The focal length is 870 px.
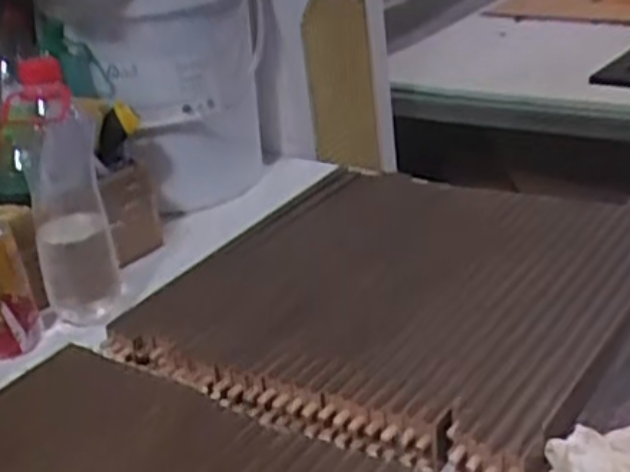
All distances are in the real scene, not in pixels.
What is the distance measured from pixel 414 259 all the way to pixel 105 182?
40.6 centimetres

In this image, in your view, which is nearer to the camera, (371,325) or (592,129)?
(371,325)

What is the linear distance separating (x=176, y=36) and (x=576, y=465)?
763 millimetres

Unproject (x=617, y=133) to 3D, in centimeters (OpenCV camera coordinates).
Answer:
(57.2, -19.4, 164.9)

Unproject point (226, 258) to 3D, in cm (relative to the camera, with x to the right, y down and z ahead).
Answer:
(-8.9, 2.3, 87.7)

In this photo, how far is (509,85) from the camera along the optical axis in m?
2.542

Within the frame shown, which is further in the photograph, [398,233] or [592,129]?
[592,129]

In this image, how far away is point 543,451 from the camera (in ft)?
2.302

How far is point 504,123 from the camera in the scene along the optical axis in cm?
178.2

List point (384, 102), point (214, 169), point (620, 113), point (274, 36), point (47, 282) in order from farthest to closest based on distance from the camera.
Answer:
point (384, 102) > point (620, 113) > point (274, 36) > point (214, 169) > point (47, 282)

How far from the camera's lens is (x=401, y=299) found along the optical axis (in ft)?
2.922

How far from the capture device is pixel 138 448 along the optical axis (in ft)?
2.249

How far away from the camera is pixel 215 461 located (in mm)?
656

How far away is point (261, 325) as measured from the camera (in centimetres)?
92.4

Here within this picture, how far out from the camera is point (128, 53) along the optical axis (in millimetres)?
1180

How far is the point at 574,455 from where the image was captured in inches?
26.55

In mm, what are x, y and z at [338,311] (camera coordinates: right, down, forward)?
(25, 79, 911)

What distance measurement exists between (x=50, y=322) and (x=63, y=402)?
27.3 cm

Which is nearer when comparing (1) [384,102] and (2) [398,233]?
(2) [398,233]

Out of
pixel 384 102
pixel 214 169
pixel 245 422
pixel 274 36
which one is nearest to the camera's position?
pixel 245 422

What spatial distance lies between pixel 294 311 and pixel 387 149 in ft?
3.643

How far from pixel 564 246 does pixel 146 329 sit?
47.0 centimetres

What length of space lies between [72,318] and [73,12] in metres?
0.435
